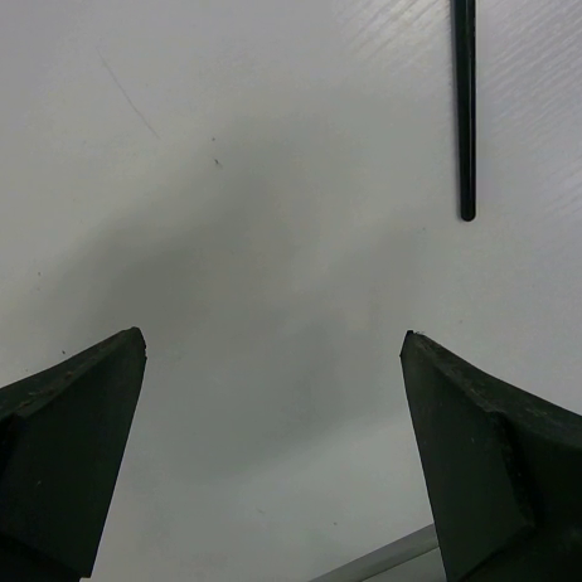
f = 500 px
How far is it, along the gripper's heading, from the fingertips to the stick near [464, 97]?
The stick near [464, 97]: 0.082 m.
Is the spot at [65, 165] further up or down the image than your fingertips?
In the image, the spot at [65, 165] appears further up.
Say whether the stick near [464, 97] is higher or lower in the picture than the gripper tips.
The stick near [464, 97] is higher in the picture.
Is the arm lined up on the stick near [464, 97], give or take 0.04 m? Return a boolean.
false
